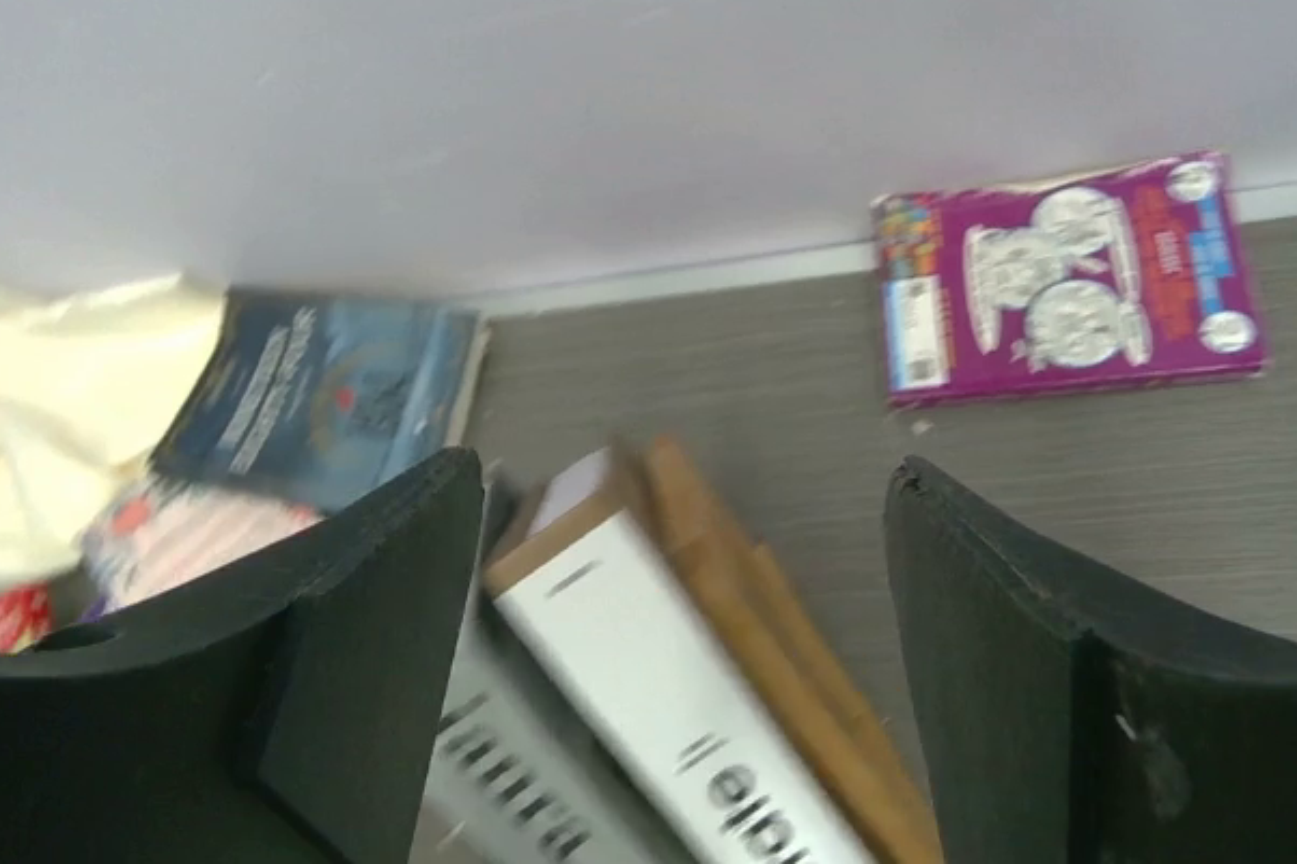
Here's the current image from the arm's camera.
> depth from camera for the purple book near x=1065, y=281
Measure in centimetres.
About 52.4 centimetres
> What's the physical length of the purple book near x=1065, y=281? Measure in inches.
About 7.6 inches
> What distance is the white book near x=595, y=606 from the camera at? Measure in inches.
About 10.7 inches
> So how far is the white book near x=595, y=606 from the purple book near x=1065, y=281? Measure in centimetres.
About 36.5 centimetres
